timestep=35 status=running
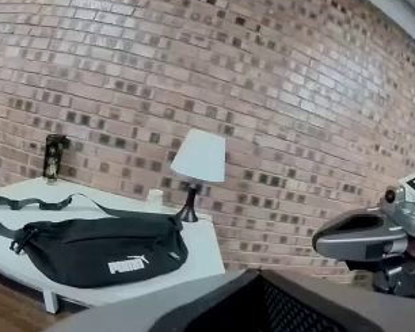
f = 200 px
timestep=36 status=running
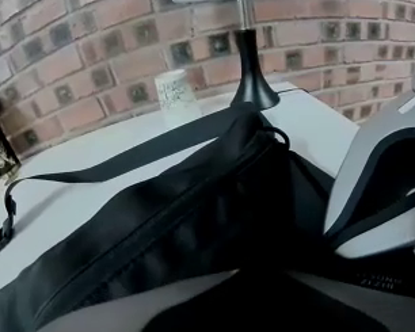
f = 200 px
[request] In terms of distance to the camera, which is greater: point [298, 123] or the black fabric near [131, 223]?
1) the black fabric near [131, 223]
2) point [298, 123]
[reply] 2
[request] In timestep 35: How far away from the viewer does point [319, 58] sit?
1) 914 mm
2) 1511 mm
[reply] 1
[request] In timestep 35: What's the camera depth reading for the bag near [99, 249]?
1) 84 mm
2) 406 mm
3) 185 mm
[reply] 2
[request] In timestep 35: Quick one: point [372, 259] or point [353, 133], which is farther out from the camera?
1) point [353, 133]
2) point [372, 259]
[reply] 1
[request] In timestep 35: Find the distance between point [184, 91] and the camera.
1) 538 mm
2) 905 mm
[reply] 2
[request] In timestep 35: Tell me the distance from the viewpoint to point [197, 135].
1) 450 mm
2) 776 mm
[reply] 2
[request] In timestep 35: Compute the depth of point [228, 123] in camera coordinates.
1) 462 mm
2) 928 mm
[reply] 2
